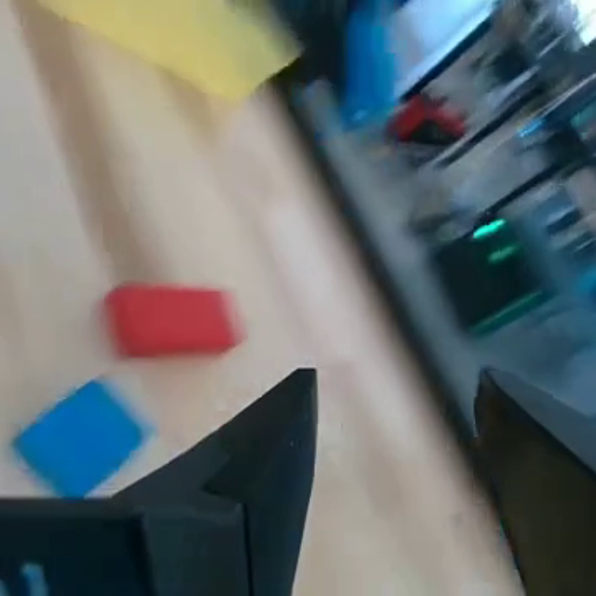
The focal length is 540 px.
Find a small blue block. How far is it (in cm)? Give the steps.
Position in the image: (85, 436)
Edges: (53, 407), (108, 473)
Apparent size = sqrt((108 - 53)^2 + (473 - 407)^2) = 86 px
Physical size ≈ 3.0 cm
Distance = focal length * physical size / apparent size = 540 * 3.0 / 86 = 18.8 cm
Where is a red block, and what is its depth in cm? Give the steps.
Position in the image: (169, 320)
Edges: (108, 321), (234, 321)
Apparent size = 234 - 108 = 126 px
Physical size ≈ 5.8 cm
Distance = focal length * physical size / apparent size = 540 * 5.8 / 126 = 24.9 cm
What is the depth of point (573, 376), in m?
2.739
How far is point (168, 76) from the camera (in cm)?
37.0
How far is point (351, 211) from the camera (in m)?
0.454
